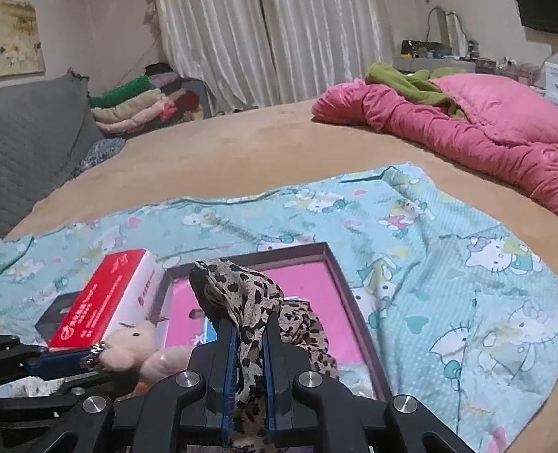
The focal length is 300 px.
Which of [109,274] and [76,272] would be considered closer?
[109,274]

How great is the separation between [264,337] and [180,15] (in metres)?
3.010

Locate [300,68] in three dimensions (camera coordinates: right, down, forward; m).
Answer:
(0.233, -1.507, 2.622)

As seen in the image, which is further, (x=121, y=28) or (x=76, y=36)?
(x=121, y=28)

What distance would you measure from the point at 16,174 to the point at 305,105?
1503mm

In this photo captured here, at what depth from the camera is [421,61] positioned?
2429 millimetres

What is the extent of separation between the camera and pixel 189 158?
99.5cm

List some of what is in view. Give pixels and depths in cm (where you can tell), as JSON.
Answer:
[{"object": "leopard-print cloth", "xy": [253, 298], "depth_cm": 12.3}, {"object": "Hello Kitty sheet", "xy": [455, 298], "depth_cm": 31.1}, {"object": "pink quilt", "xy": [529, 155]}]

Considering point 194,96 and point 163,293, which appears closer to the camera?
point 163,293

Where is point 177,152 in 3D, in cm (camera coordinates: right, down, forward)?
(-38.8, -29.4, 111.3)

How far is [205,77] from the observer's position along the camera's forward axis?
254.0cm

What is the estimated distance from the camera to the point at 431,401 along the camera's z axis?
212 mm

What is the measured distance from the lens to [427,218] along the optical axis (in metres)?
0.442

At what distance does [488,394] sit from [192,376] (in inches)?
10.81

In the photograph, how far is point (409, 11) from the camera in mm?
2447

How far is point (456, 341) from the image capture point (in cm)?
25.8

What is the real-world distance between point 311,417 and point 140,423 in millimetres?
43

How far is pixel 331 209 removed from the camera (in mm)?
549
